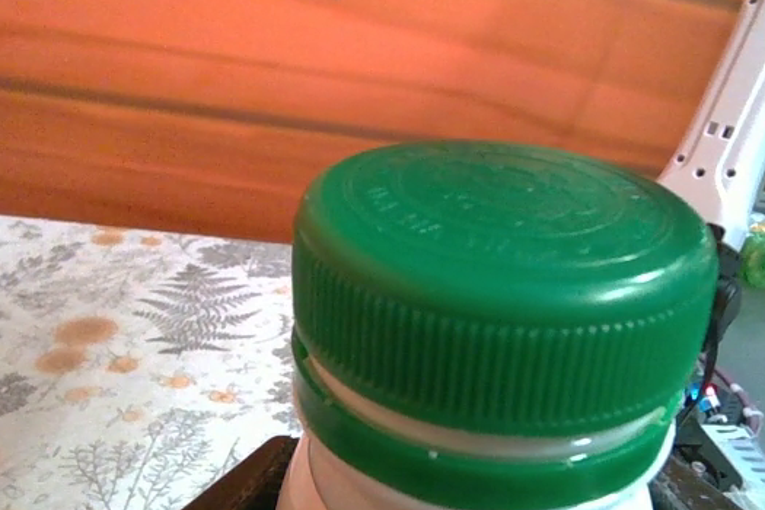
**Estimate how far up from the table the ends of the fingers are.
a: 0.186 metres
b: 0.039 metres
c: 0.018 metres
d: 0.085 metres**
a

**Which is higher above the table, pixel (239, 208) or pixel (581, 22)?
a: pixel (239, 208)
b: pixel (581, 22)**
b

